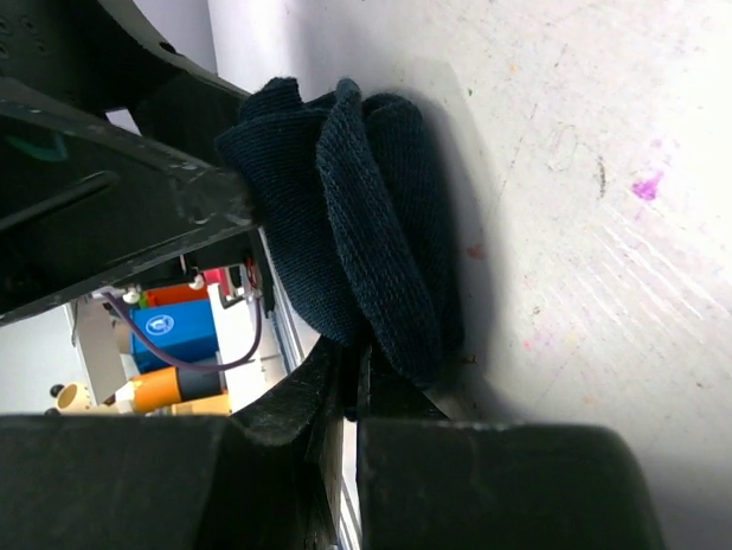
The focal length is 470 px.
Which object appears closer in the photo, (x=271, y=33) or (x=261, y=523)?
(x=261, y=523)

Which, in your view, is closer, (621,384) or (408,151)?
(621,384)

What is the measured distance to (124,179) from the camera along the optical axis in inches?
4.55

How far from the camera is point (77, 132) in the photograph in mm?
111

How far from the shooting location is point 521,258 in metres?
0.078

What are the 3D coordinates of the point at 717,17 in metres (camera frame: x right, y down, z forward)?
(0.033, -0.024, 0.043)

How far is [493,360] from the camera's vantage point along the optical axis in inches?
3.70

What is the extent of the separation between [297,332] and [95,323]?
0.845 meters

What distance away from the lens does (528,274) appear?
77 mm

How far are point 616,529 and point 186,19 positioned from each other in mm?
727

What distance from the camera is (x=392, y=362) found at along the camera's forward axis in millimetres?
103

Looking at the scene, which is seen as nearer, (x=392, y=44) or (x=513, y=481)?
(x=513, y=481)

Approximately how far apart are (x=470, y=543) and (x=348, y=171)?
0.076 m

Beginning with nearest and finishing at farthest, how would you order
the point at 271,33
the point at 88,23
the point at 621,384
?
the point at 621,384, the point at 88,23, the point at 271,33

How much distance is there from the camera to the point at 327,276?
0.121m

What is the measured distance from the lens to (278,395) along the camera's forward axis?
0.087m

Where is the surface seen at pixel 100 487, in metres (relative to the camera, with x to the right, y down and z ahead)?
(-0.018, 0.014, 0.031)

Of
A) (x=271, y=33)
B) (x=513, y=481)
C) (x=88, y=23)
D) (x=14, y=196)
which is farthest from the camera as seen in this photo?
(x=271, y=33)

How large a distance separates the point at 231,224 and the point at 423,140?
51 millimetres

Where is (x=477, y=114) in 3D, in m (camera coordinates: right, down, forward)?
(0.020, -0.029, 0.082)

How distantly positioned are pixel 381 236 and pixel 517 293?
2.9 cm

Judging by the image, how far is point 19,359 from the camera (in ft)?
9.548
